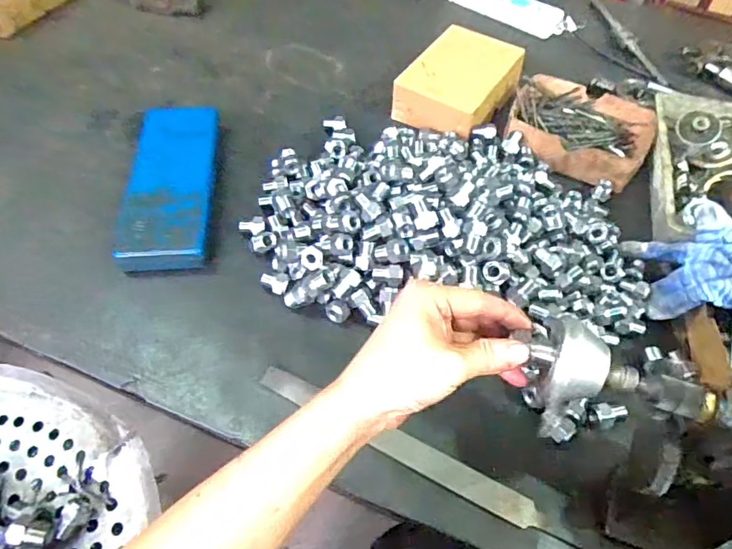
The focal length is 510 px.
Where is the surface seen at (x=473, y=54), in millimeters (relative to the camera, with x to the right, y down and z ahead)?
(146, -301, 701)

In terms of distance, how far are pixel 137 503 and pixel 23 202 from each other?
0.395 metres

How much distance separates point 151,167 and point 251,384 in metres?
0.288

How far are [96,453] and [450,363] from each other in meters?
0.353

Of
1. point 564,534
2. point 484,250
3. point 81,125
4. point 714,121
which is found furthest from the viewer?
point 81,125

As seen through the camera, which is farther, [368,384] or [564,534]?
[564,534]

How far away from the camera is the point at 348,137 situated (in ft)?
2.201

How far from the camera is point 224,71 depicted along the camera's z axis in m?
0.757

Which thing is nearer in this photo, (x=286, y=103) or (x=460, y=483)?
(x=460, y=483)

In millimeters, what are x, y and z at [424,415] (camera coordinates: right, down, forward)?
(51, 122, 442)

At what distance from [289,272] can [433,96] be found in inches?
12.17

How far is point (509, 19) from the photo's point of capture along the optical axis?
85.5cm

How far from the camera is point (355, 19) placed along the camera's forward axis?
0.847m

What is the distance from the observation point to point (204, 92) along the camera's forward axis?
72.1 centimetres

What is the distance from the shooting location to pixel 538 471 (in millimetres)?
434

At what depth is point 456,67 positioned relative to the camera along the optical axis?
685 millimetres

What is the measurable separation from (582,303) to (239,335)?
0.333 meters

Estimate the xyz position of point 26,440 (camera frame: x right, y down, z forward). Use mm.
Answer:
(-322, 157, 485)

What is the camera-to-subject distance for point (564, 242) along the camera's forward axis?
1.765 ft

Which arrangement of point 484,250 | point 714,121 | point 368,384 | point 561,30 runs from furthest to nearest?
point 561,30 > point 714,121 > point 484,250 > point 368,384

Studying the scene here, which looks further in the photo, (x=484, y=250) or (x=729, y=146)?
(x=729, y=146)

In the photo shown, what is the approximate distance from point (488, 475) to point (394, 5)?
78.0 cm

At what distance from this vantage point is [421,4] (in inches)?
35.19
